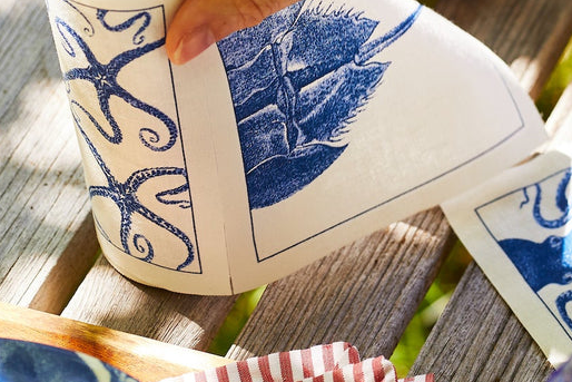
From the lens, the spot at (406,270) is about 31.4 inches away.
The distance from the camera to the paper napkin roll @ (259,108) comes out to 29.7 inches.
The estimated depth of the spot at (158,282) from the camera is 31.0 inches.
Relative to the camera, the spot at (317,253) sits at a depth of 31.3 inches.
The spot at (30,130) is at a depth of 32.9 inches.
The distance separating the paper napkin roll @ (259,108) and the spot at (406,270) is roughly 3.3 inches.
